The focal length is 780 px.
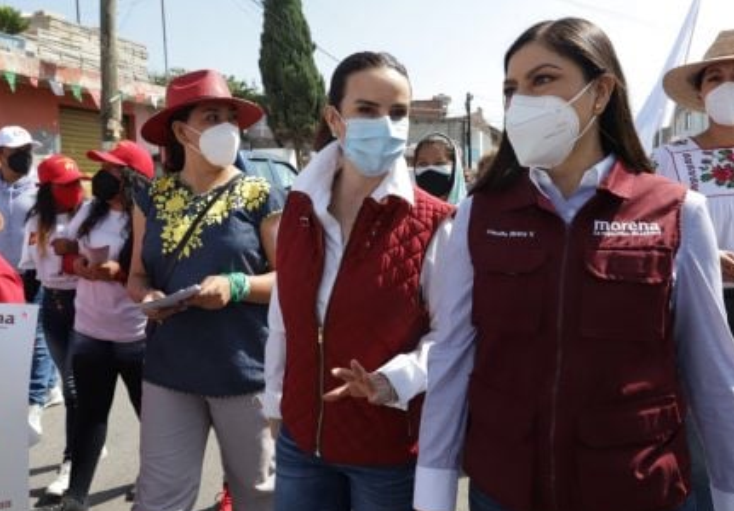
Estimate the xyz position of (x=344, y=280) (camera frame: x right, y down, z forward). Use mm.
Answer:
(-61, 67, 2115)

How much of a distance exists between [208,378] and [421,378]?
102cm

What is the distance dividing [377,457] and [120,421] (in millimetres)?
4145

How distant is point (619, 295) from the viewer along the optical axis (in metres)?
1.59

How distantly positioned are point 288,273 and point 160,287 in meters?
0.78

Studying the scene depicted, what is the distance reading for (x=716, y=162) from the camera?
2.77 m

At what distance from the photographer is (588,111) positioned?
179 cm

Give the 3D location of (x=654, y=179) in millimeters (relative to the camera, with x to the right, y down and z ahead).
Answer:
(621, -163, 1747)

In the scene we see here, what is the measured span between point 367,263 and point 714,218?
1.31 meters

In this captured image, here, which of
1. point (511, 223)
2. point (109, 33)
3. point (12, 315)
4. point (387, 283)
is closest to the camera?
point (511, 223)

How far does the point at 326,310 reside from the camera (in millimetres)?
2132

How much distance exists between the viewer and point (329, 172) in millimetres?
2329

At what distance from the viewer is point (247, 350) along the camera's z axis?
2.78m

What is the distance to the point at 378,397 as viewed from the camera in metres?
1.90

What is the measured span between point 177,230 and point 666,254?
1.73 m

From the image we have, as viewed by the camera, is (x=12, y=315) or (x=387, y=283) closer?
(x=387, y=283)

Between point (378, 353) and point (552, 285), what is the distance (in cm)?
61

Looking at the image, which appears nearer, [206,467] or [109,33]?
[206,467]

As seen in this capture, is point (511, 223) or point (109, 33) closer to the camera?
point (511, 223)

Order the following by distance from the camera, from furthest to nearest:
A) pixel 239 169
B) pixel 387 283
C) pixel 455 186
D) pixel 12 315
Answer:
pixel 455 186, pixel 239 169, pixel 12 315, pixel 387 283

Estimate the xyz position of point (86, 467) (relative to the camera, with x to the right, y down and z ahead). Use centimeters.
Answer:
(-137, 103, 368)

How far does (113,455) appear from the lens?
195 inches

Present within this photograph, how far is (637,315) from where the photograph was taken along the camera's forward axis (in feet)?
5.24
